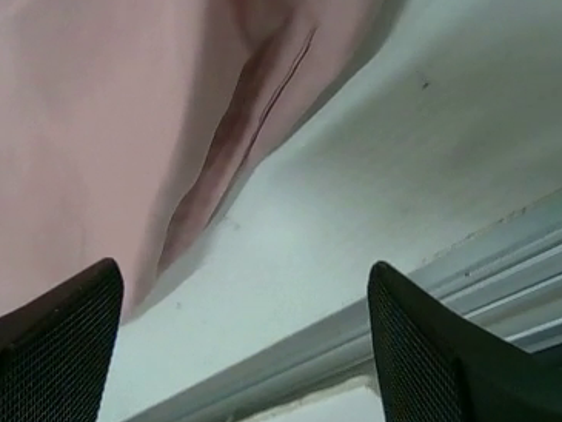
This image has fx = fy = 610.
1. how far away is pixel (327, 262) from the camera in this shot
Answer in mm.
217 millimeters or so.
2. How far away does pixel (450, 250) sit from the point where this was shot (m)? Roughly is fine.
Somewhere near 0.20 meters.
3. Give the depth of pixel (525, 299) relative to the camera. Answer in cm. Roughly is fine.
Estimated at 20 centimeters.
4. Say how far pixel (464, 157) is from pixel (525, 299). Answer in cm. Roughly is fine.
Approximately 6 centimeters.
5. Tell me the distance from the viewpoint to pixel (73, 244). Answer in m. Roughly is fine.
Around 0.20 meters.
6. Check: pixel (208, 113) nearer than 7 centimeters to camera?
no
